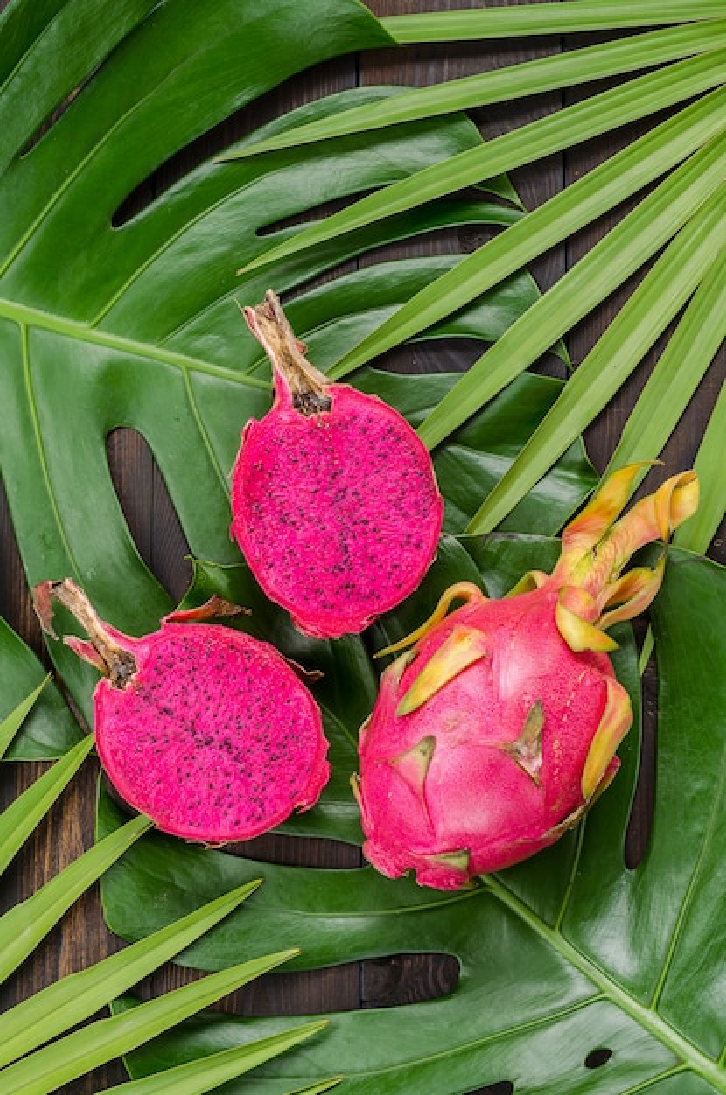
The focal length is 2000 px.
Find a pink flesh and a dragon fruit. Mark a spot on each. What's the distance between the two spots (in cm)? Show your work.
Pink flesh: at (336, 509), depth ~ 61.5 cm
Dragon fruit: at (511, 700), depth ~ 57.4 cm
Gap in the image plane ~ 7.5 cm
Depth gap = 61.5 - 57.4 = 4.1 cm
Distance = sqrt(gap in the image plane**2 + depth gap**2) = sqrt(7.5**2 + 4.1**2) = 8.5 cm
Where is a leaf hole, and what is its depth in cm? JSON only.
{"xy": [644, 767], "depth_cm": 65.7}
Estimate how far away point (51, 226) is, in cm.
64.9
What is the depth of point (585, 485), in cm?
64.5
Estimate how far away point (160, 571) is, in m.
0.676
